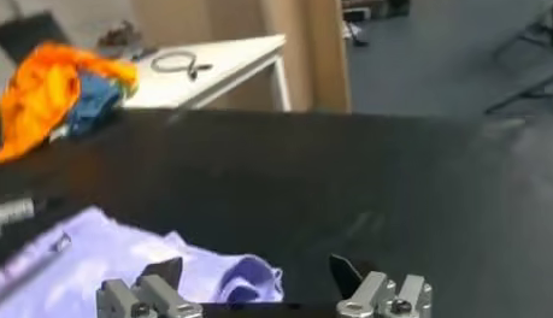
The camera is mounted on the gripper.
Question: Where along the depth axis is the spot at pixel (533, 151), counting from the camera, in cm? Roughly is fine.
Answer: 45 cm

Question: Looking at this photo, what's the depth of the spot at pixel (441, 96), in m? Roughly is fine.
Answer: 2.65 m

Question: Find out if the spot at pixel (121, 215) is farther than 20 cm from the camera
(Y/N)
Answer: Y

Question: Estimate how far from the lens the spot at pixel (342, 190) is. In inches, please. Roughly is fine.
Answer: 18 in

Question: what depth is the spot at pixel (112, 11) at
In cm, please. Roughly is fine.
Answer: 394 cm

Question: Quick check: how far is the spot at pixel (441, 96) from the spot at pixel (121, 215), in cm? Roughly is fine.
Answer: 252 cm

